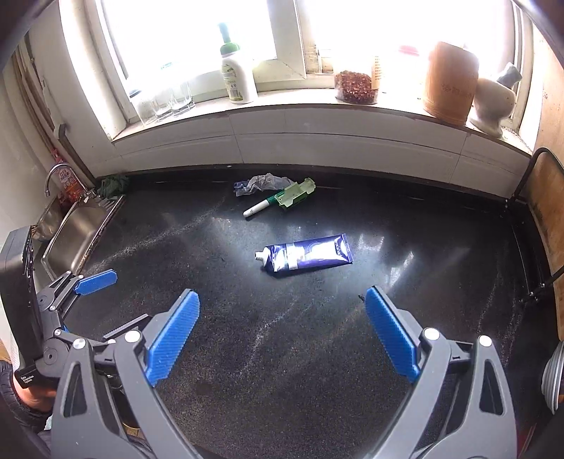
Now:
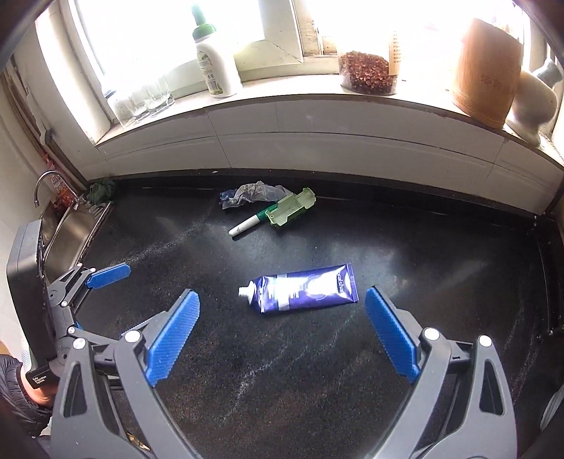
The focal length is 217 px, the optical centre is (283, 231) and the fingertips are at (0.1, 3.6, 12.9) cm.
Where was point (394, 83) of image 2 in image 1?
[375, 95]
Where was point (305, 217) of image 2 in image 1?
[307, 201]
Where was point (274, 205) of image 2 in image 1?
[281, 192]
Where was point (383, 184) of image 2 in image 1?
[369, 174]
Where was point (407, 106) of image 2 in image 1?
[385, 112]
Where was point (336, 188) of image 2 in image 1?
[331, 178]
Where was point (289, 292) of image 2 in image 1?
[296, 256]
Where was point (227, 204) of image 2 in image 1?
[240, 192]
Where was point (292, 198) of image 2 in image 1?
[295, 186]
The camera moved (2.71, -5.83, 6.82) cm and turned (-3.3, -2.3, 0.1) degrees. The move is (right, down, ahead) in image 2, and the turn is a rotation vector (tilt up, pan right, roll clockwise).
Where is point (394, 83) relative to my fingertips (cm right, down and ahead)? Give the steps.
In image 1: (375, 95)
Lens distortion: too large to triangulate
Depth ≈ 19.1 cm
Right of the camera ≈ 13.4 cm
Down from the camera ≈ -17.8 cm
From the fingertips = (right, down, depth) − fingertips = (13.4, -17.8, 19.1) − (0.1, 3.6, 12.9) = (13.3, -21.4, 6.2) cm
Between the fingers? no
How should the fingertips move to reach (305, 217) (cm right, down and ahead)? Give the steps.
In image 1: (307, 201)
Lens distortion: small
Corrected for the turn = (307, 201) rotated by (3.3, 2.3, -0.1) degrees = (316, 188)
Parallax in y = 188 − 217 = -29 px
Pixels from centre = 188 − 231 = -43 px
Depth = (focal length × move down − pixels from centre × move ahead) ÷ parallax = (217 × (-5.83) − (-43) × 6.82) ÷ (-29) = (-1265.11 − (-293.26)) ÷ (-29) = -971.85 ÷ (-29) = 33.5 cm
Right of the camera = (x − centre x) × depth ÷ focal length = (305 − 283) × 33.5 ÷ 217 = 3.4 cm
Down from the camera = (y − centre y) × depth ÷ focal length = (217 − 231) × 33.5 ÷ 217 = -2.2 cm
From the fingertips = (right, down, depth) − fingertips = (3.4, -2.2, 33.5) − (0.1, 3.6, 12.9) = (3.3, -5.8, 20.6) cm
Between the fingers? no
